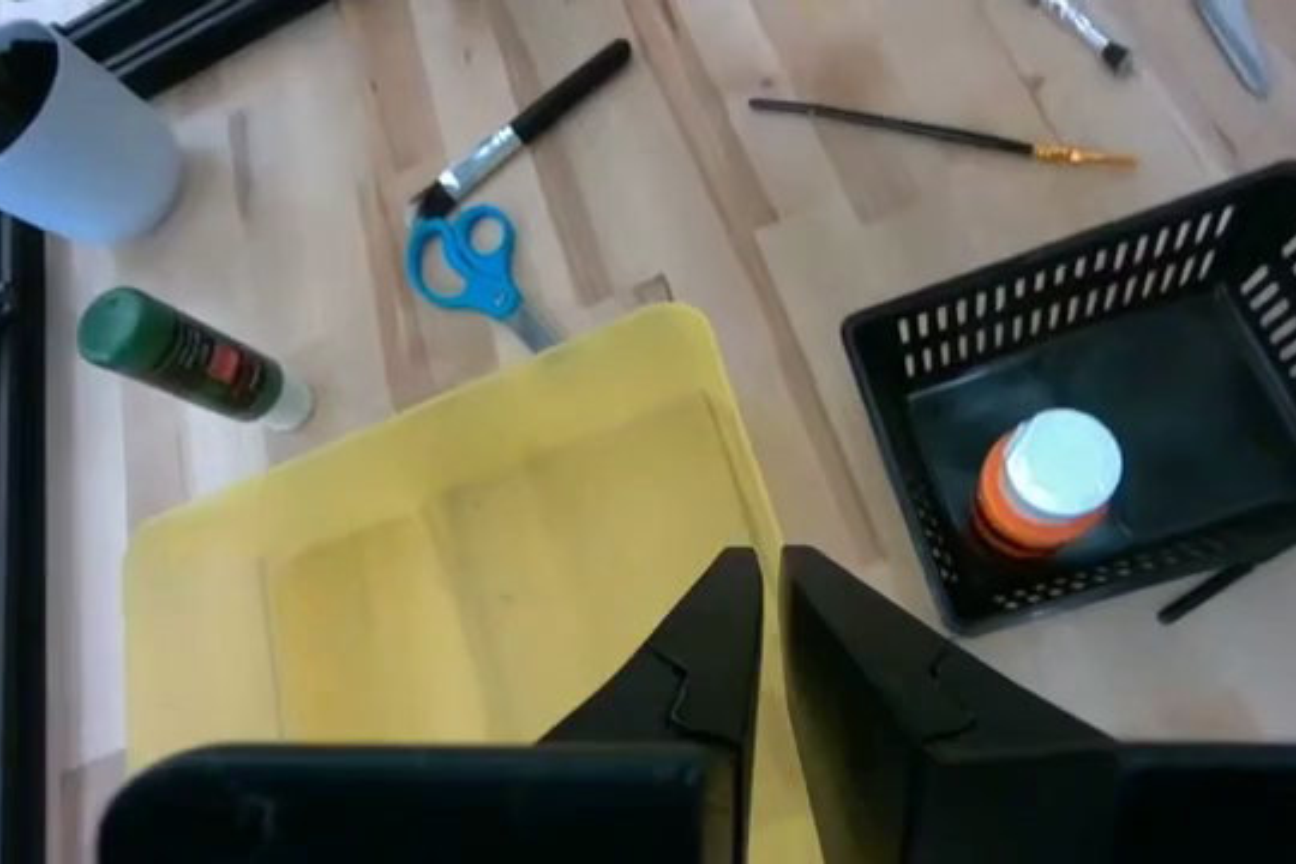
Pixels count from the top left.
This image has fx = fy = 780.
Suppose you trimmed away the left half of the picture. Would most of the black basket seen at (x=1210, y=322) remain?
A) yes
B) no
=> A)
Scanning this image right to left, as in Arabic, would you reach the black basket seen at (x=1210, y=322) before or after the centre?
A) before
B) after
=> A)
